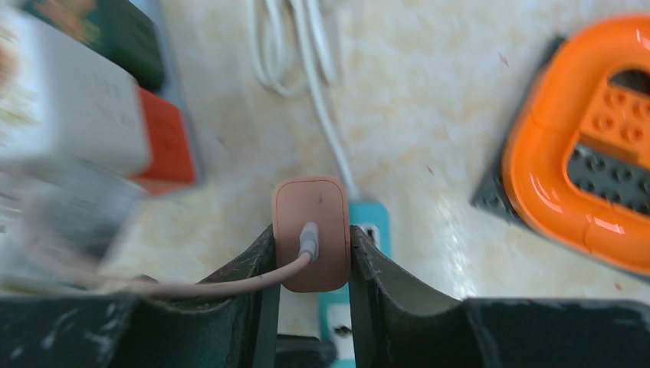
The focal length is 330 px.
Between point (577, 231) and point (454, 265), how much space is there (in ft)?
0.245

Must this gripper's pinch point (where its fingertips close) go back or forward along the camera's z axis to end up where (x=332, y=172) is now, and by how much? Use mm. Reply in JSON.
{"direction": "forward", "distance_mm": 97}

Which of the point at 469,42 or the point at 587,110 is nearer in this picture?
the point at 587,110

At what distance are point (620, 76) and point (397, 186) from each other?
153 mm

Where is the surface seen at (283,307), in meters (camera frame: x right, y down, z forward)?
(-0.031, 0.090, 0.245)

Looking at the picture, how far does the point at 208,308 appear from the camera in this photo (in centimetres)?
6.0

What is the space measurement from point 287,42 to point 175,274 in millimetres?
201

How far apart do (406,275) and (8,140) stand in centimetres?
14.3

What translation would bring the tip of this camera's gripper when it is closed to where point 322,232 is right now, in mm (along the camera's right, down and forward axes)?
(3, -3, -25)

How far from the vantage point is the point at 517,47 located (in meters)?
0.231

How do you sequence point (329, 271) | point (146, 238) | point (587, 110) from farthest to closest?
point (146, 238) → point (587, 110) → point (329, 271)

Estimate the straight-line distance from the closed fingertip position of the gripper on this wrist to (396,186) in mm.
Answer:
107

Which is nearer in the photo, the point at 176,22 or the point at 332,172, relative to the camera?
the point at 332,172

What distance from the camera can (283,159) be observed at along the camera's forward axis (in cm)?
25.2

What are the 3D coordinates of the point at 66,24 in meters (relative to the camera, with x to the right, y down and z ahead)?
(-0.146, -0.091, 0.184)

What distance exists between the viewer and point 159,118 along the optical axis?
0.671 ft

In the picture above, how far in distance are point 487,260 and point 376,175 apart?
0.096m

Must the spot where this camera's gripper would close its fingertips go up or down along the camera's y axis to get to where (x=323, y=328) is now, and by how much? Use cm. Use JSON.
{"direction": "down", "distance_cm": 7.0}

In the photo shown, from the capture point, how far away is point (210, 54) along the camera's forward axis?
0.266 meters

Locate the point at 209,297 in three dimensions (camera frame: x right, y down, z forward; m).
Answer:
(-0.025, 0.024, 0.072)

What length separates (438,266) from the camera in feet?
0.757

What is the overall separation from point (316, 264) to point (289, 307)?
0.133 meters

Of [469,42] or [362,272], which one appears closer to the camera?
[362,272]

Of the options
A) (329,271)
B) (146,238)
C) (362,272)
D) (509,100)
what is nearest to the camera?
(362,272)

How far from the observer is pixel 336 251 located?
127 mm

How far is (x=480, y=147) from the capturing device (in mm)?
231

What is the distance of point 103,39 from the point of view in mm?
182
